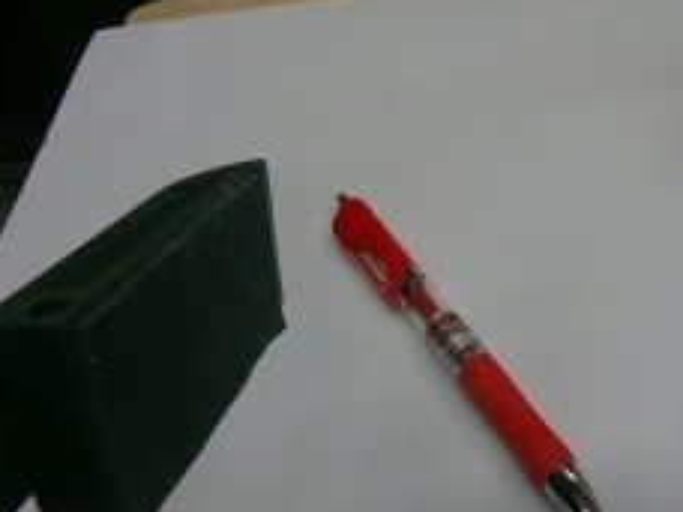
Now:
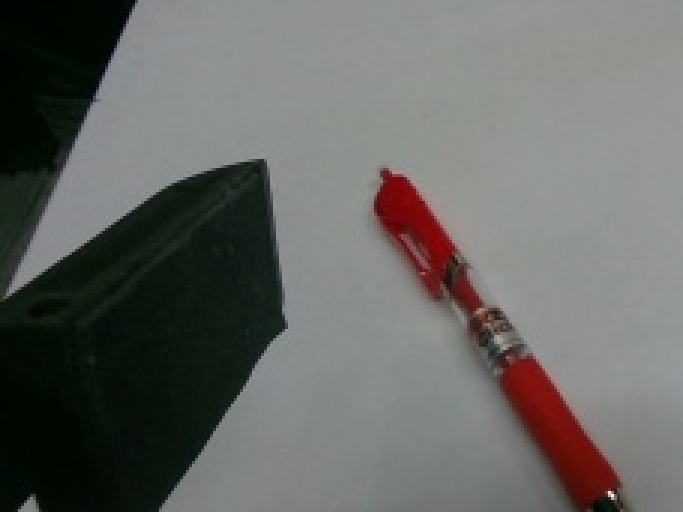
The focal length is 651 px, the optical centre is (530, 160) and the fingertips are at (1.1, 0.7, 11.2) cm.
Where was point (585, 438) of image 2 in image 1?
[537, 419]
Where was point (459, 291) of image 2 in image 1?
[417, 300]
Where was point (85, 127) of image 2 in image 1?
[34, 169]
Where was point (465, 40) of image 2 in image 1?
[414, 78]
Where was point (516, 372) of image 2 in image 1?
[472, 366]
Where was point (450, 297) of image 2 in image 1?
[408, 306]
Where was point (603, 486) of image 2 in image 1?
[557, 461]
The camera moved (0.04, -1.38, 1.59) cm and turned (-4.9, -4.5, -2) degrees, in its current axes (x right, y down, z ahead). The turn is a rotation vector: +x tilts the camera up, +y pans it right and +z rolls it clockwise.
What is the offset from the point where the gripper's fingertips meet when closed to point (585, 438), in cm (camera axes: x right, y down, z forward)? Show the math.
Same point in image 1: (537, 419)
Lens distortion: small
With the camera's turn undone = (537, 419) rotated by (4.9, 4.5, 2) degrees = (579, 358)
Disparity in y = 358 - 438 = -80 px
Pixels from centre = 358 - 160 = 198 px
Depth = (focal length · move down - pixels from centre · move ahead) / disparity = (651 · (-1.38) - 198 · 1.59) / (-80) = (-898.38 - 314.82) / (-80) = -1213.2 / (-80) = 15.2 cm
Right of the camera = (x - centre x) · depth / focal length = (585 - 530) · 15.2 / 651 = 1.3 cm
Down from the camera = (y - centre y) · depth / focal length = (438 - 160) · 15.2 / 651 = 6.5 cm
From the fingertips = (right, down, depth) - fingertips = (1.3, 6.5, 15.2) - (1.1, 0.7, 11.2) = (0.2, 5.8, 4.0) cm
Is that point where the fingertips would close? no
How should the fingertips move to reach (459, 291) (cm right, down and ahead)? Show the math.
Same point in image 1: (417, 300)
Lens distortion: small
With the camera's turn undone = (417, 300) rotated by (4.9, 4.5, 2) degrees = (467, 238)
Disparity in y = 238 - 291 = -53 px
Pixels from centre = 238 - 160 = 78 px
Depth = (focal length · move down - pixels from centre · move ahead) / disparity = (651 · (-1.38) - 78 · 1.59) / (-53) = (-898.38 - 124.02) / (-53) = -1022.4 / (-53) = 19.3 cm
Right of the camera = (x - centre x) · depth / focal length = (459 - 530) · 19.3 / 651 = -2.1 cm
Down from the camera = (y - centre y) · depth / focal length = (291 - 160) · 19.3 / 651 = 3.9 cm
From the fingertips = (right, down, depth) - fingertips = (-2.1, 3.9, 19.3) - (1.1, 0.7, 11.2) = (-3.2, 3.2, 8.1) cm
Is that point where the fingertips would close? no
